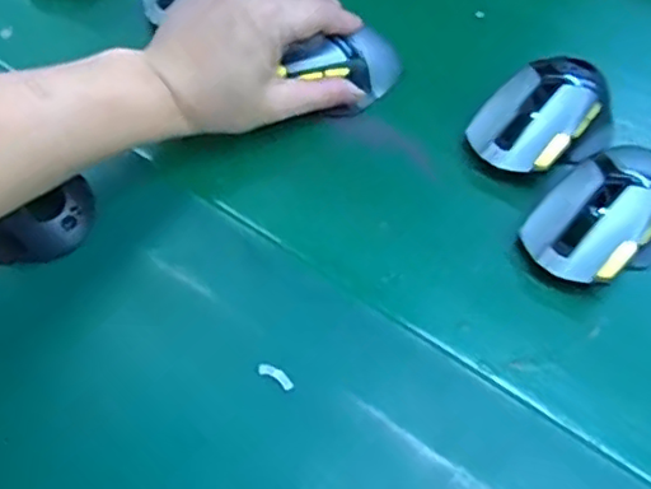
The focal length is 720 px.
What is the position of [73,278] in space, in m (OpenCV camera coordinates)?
(-0.146, 0.019, 0.422)

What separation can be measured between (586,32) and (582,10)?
19 millimetres

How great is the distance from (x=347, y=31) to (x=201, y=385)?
0.249 metres

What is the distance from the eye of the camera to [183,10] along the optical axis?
1.460 feet

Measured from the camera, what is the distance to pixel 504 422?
14.68 inches

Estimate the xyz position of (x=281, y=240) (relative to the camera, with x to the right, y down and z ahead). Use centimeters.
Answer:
(-2.7, -0.3, 43.9)

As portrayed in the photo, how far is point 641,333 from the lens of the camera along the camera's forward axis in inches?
16.32

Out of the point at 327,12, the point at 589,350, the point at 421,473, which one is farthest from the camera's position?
the point at 327,12

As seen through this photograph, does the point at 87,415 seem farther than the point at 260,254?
No

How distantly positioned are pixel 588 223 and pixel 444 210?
87 mm

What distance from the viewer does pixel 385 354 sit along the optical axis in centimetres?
39.6

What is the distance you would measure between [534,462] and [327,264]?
16.0 cm

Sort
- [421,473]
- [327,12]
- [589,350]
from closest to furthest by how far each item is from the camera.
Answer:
[421,473] < [589,350] < [327,12]

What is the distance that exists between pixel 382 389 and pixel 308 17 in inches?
8.92

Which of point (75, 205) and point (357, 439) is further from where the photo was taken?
point (75, 205)

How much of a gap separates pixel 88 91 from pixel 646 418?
13.87 inches

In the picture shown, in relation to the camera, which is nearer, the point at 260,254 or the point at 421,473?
the point at 421,473

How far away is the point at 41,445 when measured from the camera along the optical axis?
37.4cm

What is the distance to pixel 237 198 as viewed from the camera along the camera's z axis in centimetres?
45.3

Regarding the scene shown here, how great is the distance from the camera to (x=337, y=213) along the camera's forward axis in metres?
0.449

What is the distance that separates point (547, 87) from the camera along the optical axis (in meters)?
0.456

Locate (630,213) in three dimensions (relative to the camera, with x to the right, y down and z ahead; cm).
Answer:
(17.6, -1.8, 40.6)

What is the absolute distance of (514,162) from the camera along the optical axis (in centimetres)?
45.0
